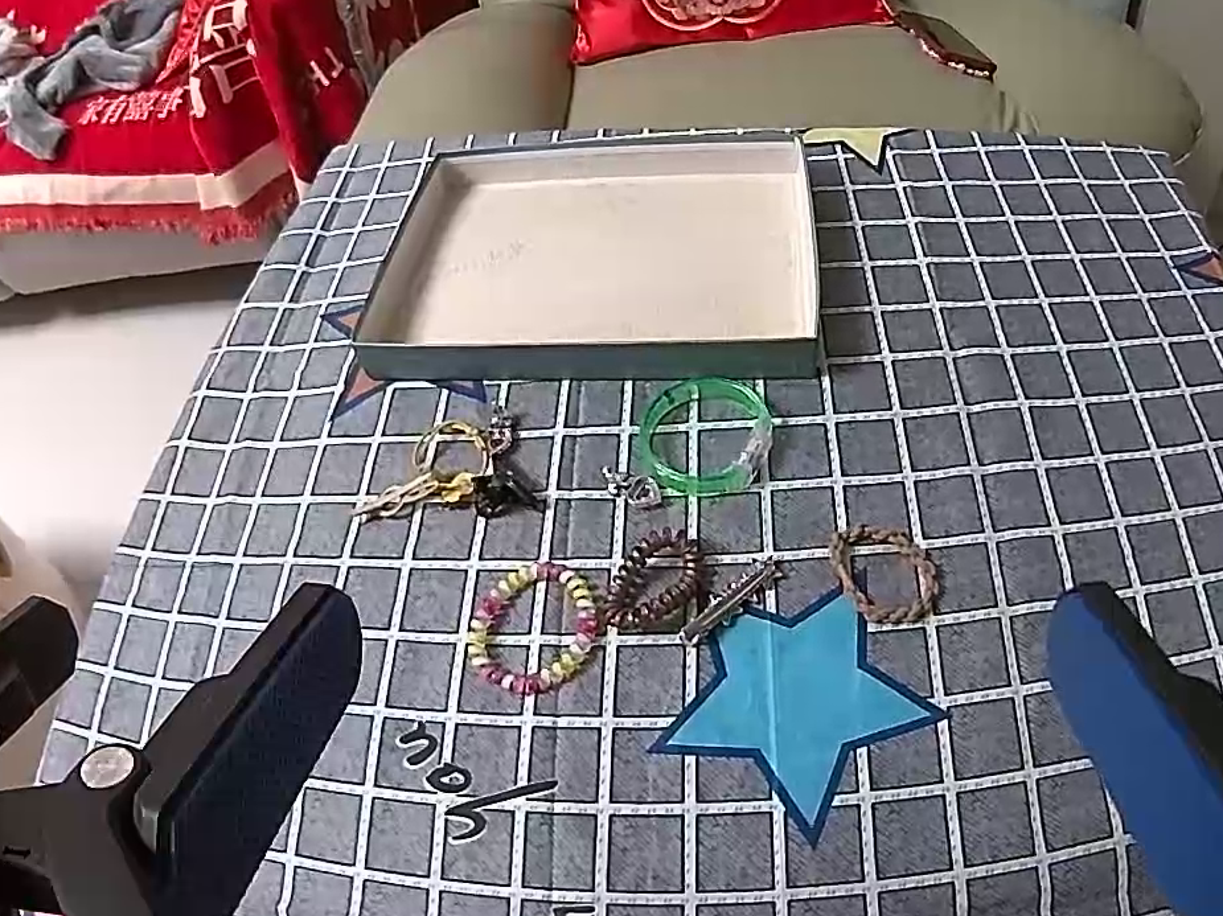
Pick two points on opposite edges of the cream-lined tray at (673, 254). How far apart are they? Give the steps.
Physical size ≈ 30.2 cm
Edge pixels: (385, 259), (816, 254)
Size in the image = √((816 - 385)² + (259 - 254)²) = 431 px
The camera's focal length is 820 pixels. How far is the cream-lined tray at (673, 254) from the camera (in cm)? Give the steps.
Depth = focal length · physical size / size in the image = 820 · 30.2 / 431 = 57.5 cm
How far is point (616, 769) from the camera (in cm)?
33.9
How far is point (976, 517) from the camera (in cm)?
41.2
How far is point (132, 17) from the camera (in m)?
1.110
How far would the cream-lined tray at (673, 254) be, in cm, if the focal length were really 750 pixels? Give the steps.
Depth = focal length · physical size / size in the image = 750 · 30.2 / 431 = 52.6 cm
